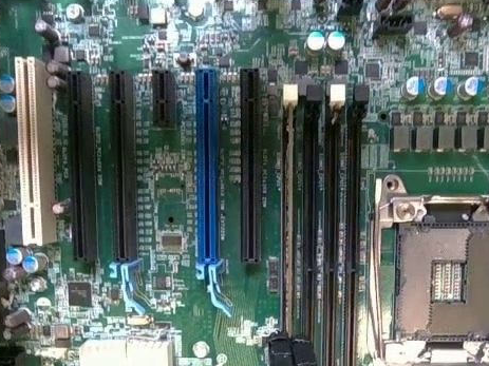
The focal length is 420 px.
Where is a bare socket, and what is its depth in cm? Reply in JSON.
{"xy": [447, 280], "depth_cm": 20.1}
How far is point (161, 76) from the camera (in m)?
0.189
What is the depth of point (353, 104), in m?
0.183
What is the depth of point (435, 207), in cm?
19.8
